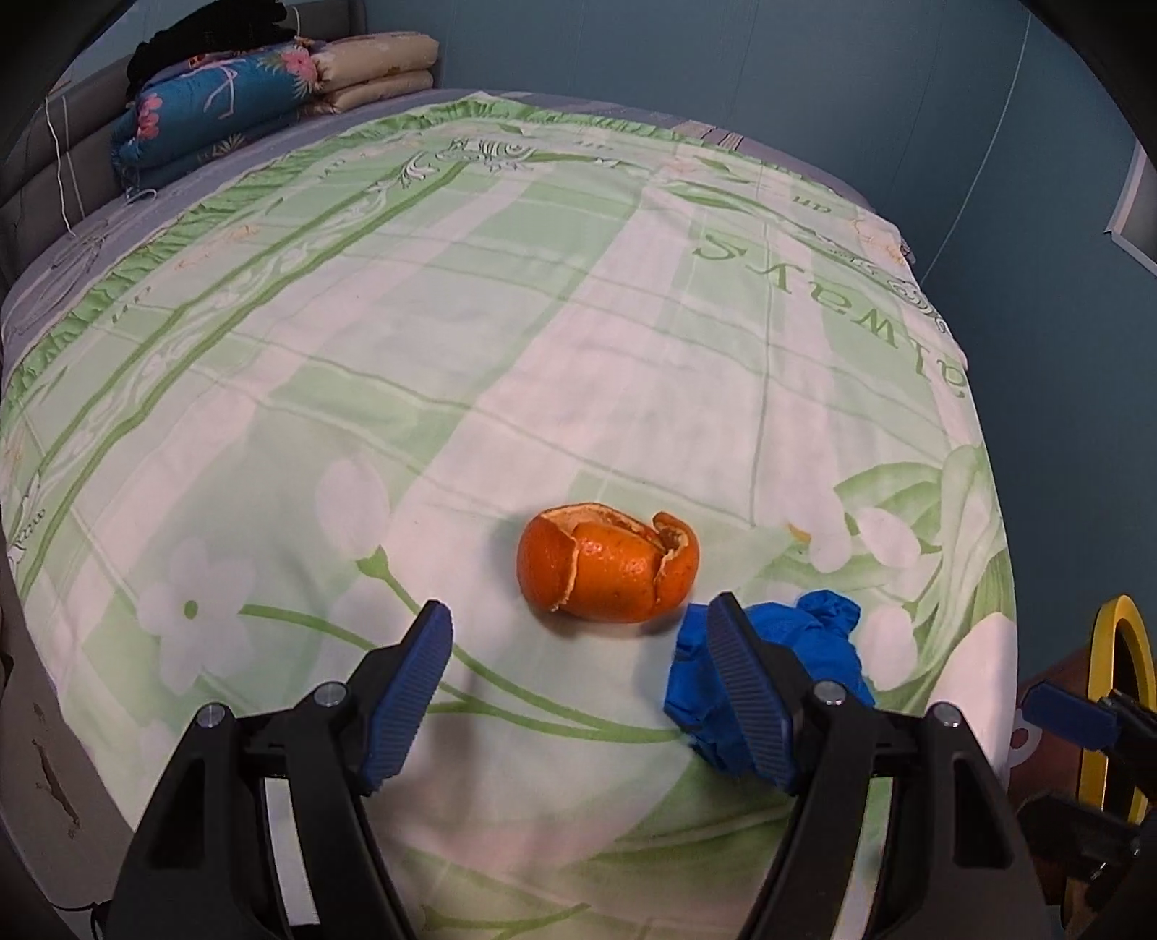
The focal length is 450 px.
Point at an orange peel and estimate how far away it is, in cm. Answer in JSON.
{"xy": [592, 562], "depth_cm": 14.1}
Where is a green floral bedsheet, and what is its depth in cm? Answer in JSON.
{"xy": [307, 419], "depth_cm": 19.9}
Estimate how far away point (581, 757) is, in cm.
13.2
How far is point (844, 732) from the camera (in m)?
0.060
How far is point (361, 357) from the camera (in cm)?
23.1
